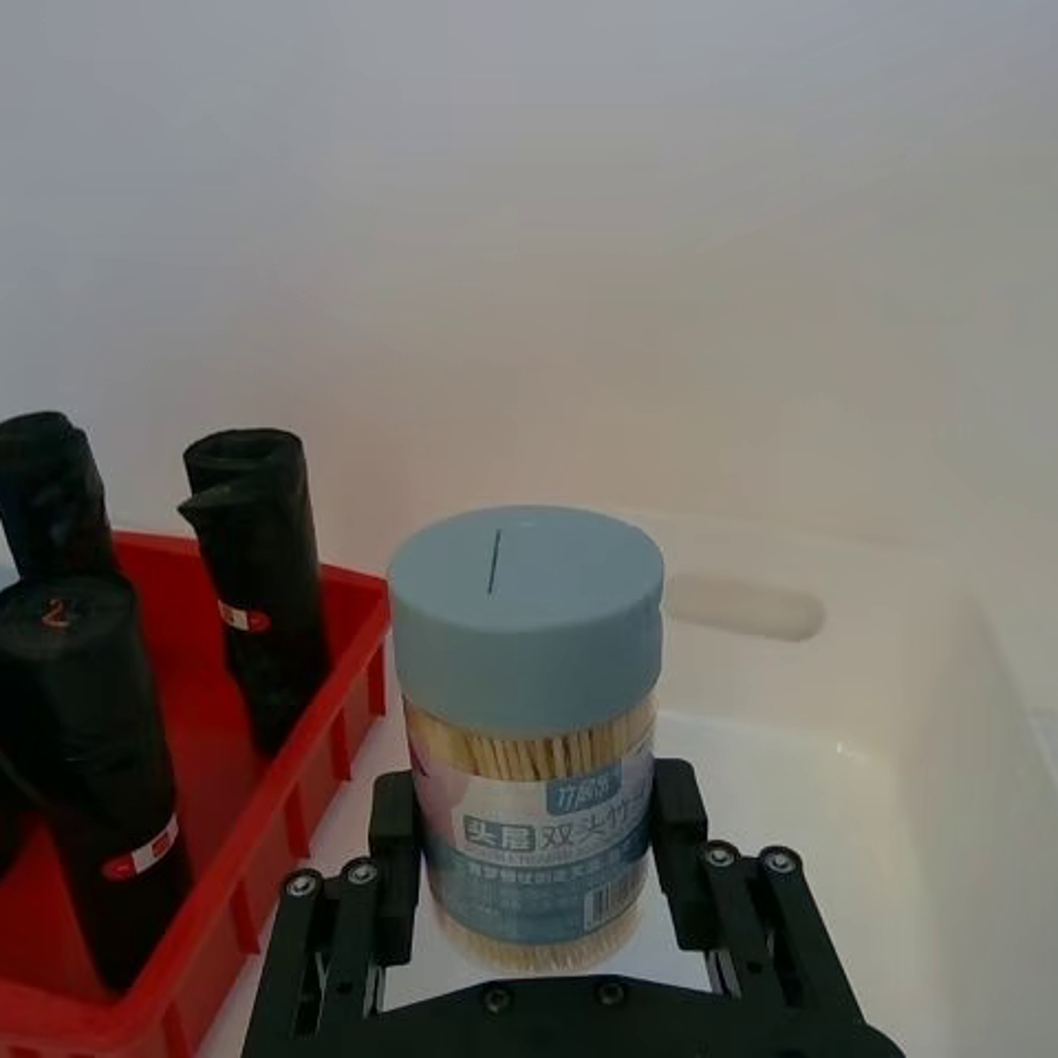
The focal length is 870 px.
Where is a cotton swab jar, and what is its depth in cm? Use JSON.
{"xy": [525, 607], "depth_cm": 13.0}
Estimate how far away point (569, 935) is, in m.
0.148
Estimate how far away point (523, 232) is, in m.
0.425
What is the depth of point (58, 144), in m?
0.466
